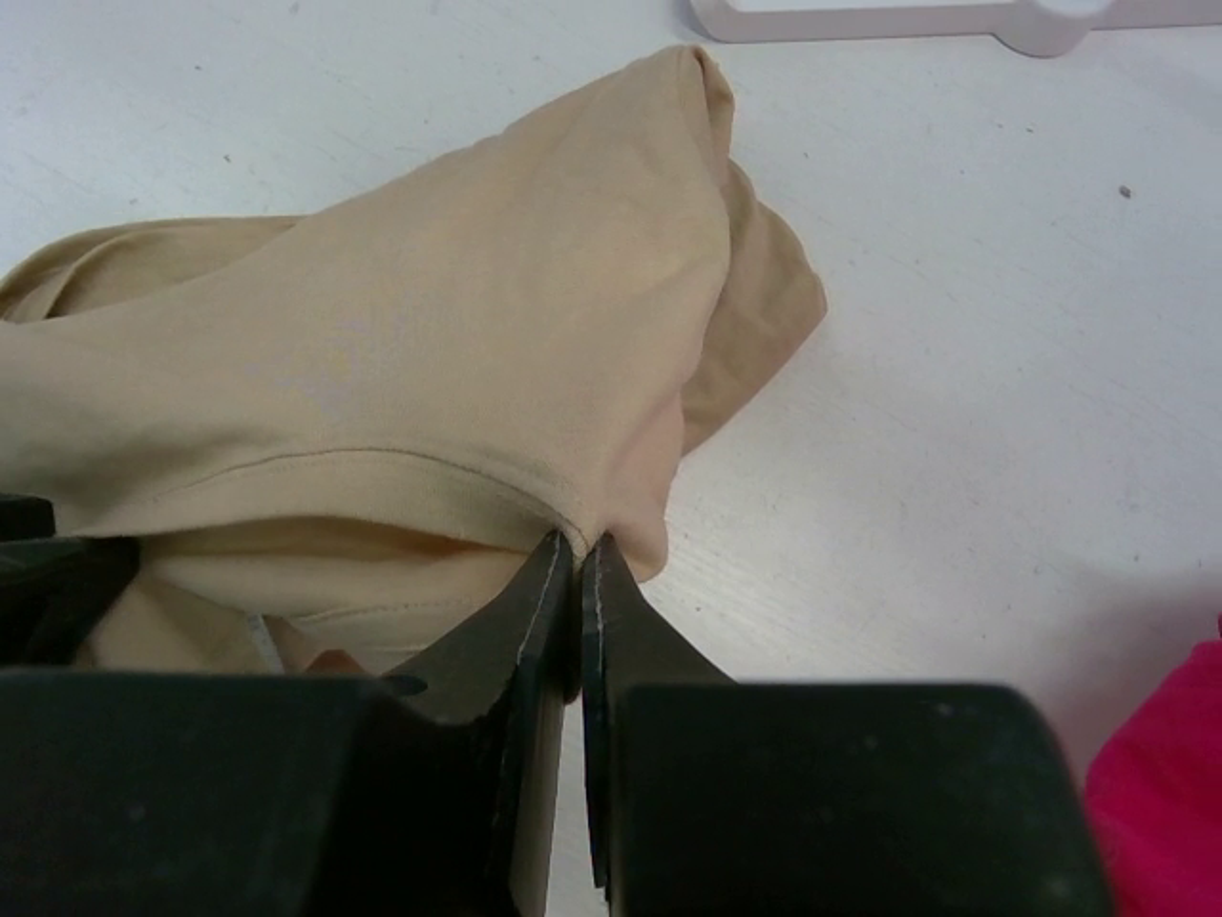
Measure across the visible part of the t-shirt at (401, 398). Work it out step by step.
Real span ≈ 28.6 cm
Edges: (56, 507), (812, 269)
Span in the image = √((812 - 56)² + (507 - 269)²) = 793 px
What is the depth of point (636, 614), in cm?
10.1
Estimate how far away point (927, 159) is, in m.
0.358
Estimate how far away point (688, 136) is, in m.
0.260
